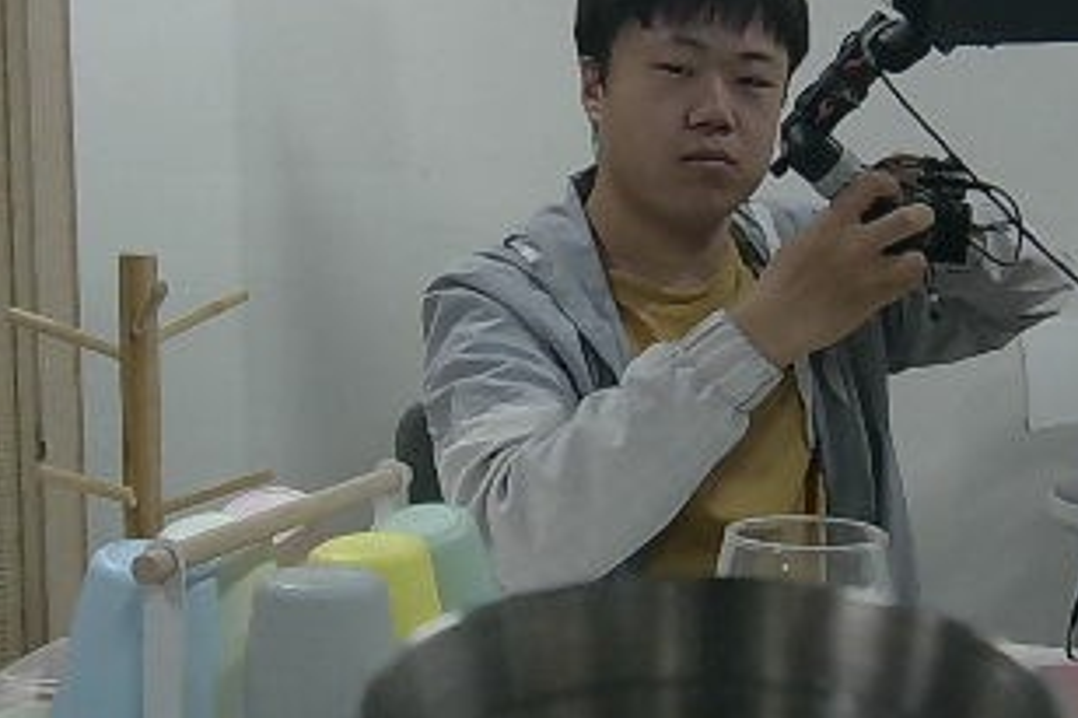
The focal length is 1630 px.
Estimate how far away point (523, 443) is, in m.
1.206
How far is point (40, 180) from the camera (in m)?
1.923
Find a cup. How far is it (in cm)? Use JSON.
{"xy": [831, 551], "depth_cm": 59.9}
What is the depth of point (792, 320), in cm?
116.8
